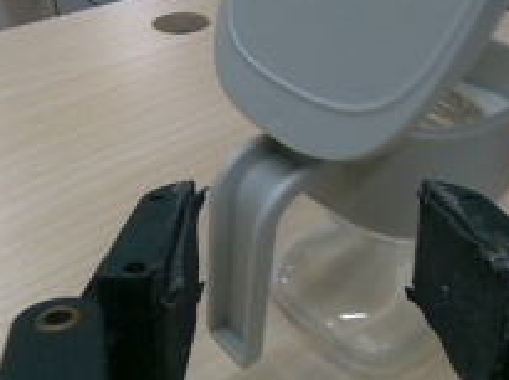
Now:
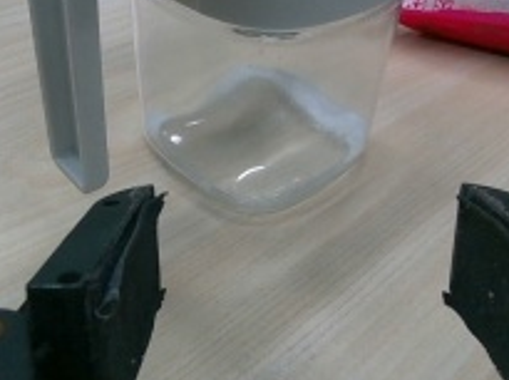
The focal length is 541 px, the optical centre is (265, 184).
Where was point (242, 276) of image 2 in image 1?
out of view
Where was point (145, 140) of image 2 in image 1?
hidden
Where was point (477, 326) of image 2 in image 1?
on the gripper
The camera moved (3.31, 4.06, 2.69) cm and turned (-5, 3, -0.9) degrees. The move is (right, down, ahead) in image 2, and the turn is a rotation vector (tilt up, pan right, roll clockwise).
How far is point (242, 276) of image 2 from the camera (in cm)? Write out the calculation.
Match in image 1: out of view, so can't triangulate
Depth ≈ 16.4 cm
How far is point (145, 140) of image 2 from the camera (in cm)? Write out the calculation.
Match in image 1: hidden, so can't triangulate
Depth ≈ 20.9 cm
